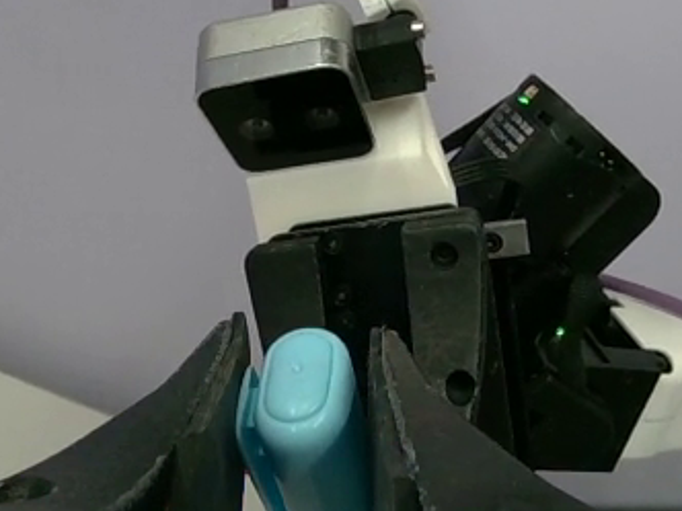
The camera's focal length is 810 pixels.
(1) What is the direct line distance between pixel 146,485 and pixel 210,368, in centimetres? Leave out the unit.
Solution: 4.3
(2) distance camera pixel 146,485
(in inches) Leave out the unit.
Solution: 3.0
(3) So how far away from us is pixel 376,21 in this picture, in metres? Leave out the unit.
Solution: 0.208
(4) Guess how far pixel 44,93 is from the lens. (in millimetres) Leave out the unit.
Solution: 755
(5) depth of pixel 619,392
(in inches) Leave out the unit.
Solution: 12.8
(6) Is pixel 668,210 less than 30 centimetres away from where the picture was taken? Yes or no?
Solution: No.
